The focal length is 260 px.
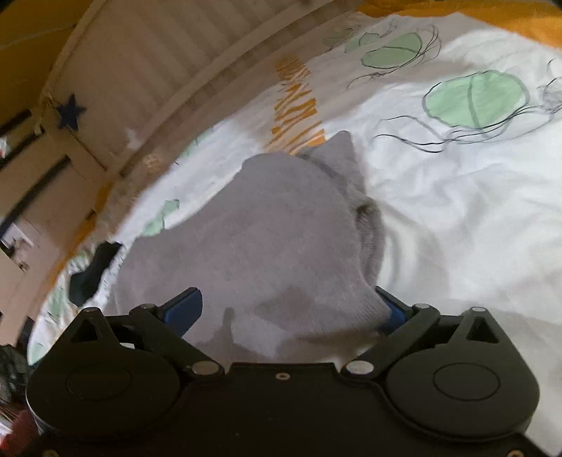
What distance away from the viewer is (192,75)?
1032 millimetres

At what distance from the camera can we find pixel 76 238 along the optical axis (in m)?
1.066

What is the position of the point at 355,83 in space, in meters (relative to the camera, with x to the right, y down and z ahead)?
(0.110, -0.232, 0.353)

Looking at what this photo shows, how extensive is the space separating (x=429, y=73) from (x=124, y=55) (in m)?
1.385

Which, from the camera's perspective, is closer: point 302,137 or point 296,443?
point 296,443

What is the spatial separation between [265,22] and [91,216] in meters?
1.339

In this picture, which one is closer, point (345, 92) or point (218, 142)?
point (345, 92)

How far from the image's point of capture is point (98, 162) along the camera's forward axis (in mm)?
1336

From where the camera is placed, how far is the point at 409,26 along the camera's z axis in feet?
1.209

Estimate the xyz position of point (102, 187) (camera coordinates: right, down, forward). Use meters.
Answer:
(-1.126, -0.273, 1.318)

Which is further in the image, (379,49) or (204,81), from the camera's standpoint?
(204,81)

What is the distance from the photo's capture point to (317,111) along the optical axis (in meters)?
0.364

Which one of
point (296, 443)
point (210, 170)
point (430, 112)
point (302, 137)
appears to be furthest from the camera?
point (210, 170)

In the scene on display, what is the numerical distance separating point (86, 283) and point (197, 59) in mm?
1036

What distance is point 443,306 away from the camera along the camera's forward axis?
0.330 ft

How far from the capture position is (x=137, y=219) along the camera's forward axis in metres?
0.755

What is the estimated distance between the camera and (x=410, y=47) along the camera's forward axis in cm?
31.8

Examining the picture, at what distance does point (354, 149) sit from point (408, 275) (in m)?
0.150

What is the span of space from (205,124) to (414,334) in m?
1.079

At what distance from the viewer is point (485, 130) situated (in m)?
0.139

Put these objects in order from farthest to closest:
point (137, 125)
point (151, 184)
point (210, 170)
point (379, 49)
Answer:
point (137, 125), point (151, 184), point (210, 170), point (379, 49)

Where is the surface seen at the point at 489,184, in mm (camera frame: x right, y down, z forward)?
(115, -27, 113)

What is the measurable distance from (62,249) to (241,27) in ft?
4.515
